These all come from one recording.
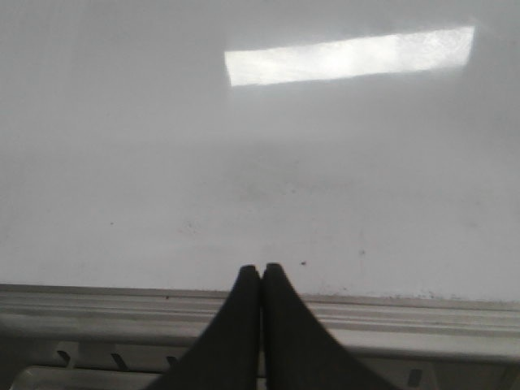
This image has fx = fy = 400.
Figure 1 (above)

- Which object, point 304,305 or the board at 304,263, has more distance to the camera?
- the board at 304,263
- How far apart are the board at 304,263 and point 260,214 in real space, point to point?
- 30 millimeters
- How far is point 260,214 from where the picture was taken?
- 184 millimeters
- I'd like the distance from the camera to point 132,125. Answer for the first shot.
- 203 millimeters
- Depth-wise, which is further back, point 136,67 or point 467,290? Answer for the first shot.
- point 136,67
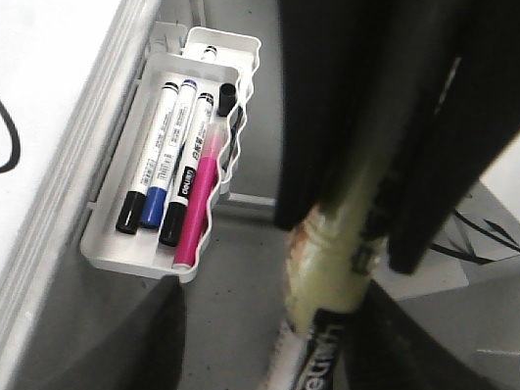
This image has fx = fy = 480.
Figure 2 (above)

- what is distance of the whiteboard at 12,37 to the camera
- 203 millimeters
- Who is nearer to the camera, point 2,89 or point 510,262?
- point 2,89
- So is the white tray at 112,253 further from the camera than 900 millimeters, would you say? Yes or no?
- no
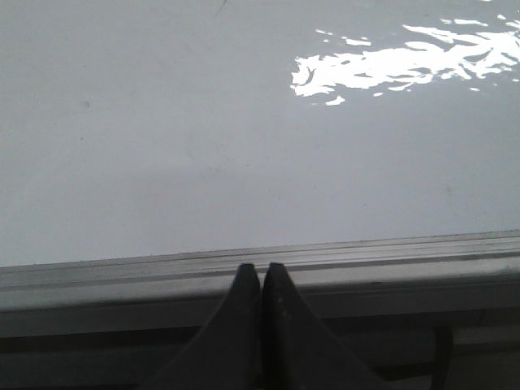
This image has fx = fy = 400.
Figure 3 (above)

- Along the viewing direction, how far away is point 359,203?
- 186 millimeters
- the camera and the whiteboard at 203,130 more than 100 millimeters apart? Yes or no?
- yes
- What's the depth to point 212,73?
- 206 millimeters
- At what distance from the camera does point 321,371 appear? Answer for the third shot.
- 66 millimeters
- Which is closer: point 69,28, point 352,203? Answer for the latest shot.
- point 352,203
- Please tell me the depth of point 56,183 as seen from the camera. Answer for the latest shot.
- 196 millimeters
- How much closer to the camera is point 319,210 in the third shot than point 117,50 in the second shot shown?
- 51 millimeters
